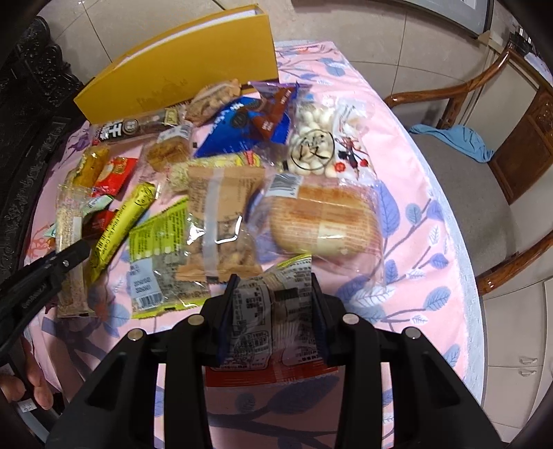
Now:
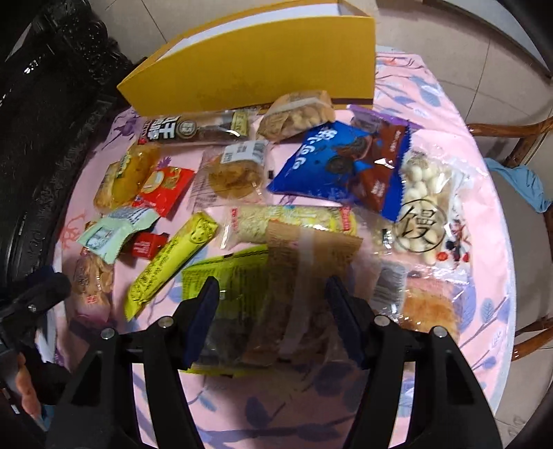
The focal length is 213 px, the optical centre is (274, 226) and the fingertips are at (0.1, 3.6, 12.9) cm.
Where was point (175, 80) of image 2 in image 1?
[120, 90]
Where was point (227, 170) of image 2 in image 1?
[161, 146]
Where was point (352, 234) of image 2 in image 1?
[255, 166]
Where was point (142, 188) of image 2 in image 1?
[97, 180]
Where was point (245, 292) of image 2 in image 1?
[178, 229]
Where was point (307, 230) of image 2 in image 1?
[219, 169]
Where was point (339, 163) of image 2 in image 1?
[240, 119]
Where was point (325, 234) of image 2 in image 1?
[233, 168]
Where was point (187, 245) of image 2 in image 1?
[133, 207]
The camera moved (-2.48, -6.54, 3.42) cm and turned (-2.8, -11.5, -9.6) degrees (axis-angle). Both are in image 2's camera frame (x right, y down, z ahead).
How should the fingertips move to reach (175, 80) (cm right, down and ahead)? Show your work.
In image 1: (120, 90)
Lens distortion: too large to triangulate
Estimated depth ≈ 19.1 cm
Right of the camera ≈ -11.9 cm
Down from the camera ≈ -17.5 cm
From the fingertips = (right, down, depth) - fingertips = (-11.9, -17.5, 19.1) - (0.1, 3.6, 12.9) = (-12.0, -21.1, 6.2) cm
Is that point where the fingertips would close? no
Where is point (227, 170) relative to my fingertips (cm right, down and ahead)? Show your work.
In image 1: (161, 146)
Lens distortion: too large to triangulate
Estimated depth ≈ 18.2 cm
Right of the camera ≈ -4.2 cm
Down from the camera ≈ -5.0 cm
From the fingertips = (right, down, depth) - fingertips = (-4.2, -5.0, 18.2) - (0.1, 3.6, 12.9) = (-4.3, -8.6, 5.3) cm
Is that point where the fingertips would close? no
